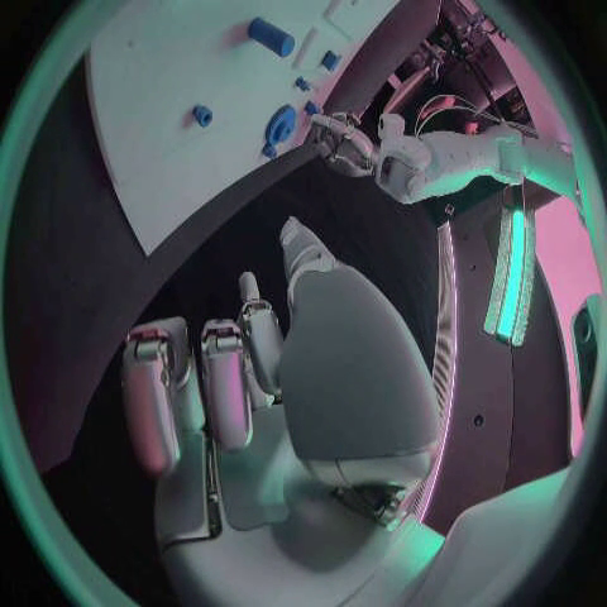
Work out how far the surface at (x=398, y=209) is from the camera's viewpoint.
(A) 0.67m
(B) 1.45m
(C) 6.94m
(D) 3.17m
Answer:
(B) 1.45m
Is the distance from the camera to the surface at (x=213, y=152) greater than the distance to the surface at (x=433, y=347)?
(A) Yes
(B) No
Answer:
(B) No
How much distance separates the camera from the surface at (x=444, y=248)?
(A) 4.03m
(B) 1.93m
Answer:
(B) 1.93m
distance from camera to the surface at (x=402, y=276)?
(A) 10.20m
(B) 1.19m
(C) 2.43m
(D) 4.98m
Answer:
(B) 1.19m
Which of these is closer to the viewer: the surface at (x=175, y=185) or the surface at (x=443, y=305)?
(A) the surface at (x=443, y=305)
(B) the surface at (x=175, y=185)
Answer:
(B) the surface at (x=175, y=185)
